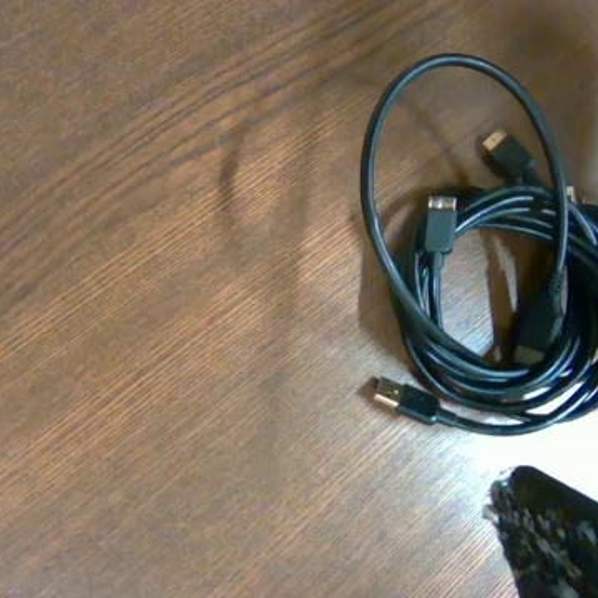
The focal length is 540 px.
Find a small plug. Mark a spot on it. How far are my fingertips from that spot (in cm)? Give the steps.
Where the fingertips would meet: pixel (250, 491), depth ≈ 9.5 cm
Small plug: pixel (399, 397), depth ≈ 26.9 cm
Forward = object depth - fingertip depth = 26.9 - 9.5 = 17.4 cm
Right of the fingertips ≈ 7.3 cm
Down from the fingertips ≈ 1.5 cm
Straight-line distance = sqrt(forward^2 + right^2 + down^2) = sqrt(17.4^2 + 7.3^2 + 1.5^2) = 18.9 cm
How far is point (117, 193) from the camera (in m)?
0.26
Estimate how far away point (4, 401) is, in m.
0.24
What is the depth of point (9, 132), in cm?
25.8
